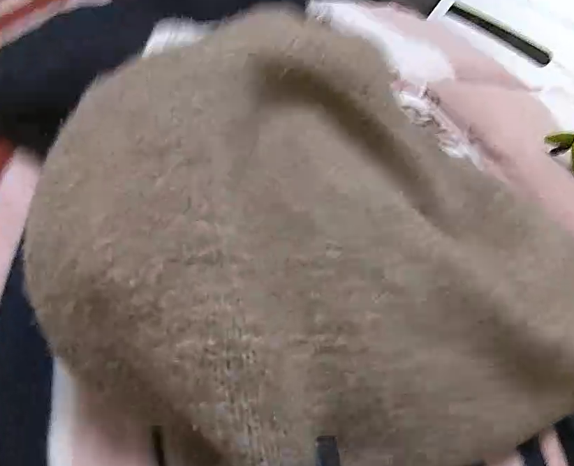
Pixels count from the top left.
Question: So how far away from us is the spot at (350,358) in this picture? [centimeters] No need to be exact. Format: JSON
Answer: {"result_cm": 14}

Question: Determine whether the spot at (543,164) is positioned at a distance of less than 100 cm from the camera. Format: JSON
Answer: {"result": true}

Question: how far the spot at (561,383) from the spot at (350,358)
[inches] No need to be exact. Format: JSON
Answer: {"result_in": 6}

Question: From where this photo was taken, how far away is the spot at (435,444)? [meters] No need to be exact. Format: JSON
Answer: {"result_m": 0.16}

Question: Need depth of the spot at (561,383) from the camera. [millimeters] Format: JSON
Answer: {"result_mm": 203}

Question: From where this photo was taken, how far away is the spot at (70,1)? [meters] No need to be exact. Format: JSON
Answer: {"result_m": 0.68}

